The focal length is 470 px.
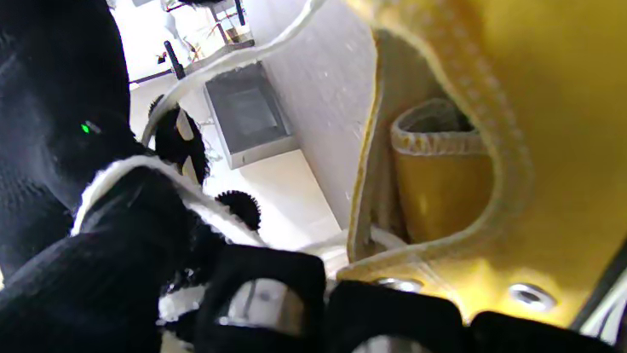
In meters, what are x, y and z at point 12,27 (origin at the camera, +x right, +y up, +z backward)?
(-0.092, 0.046, -0.132)

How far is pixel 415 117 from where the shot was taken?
4.39 inches

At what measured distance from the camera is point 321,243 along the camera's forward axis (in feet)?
2.077

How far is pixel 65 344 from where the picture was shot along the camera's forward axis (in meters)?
0.058

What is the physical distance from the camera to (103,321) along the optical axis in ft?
0.206

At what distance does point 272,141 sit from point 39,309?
0.706 metres

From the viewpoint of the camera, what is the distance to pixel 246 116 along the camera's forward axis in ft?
2.631

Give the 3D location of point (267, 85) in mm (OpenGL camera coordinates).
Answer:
(-86, 164, -850)

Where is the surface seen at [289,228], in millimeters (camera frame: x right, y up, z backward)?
(-37, -74, -661)

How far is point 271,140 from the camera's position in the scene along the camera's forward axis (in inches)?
29.94

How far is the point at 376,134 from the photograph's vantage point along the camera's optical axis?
11.1cm

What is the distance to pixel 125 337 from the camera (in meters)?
0.064

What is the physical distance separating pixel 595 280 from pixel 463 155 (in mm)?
33

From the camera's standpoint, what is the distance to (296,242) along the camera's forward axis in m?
0.648
